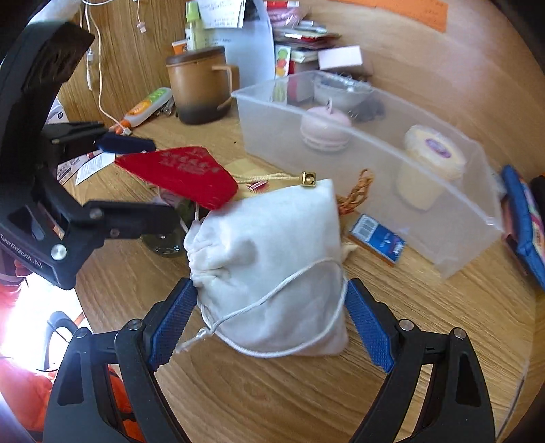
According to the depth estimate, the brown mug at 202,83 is 0.226m from the camera.
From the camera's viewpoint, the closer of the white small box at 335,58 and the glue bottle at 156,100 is the white small box.
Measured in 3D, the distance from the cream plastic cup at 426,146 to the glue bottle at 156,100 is 0.417m.
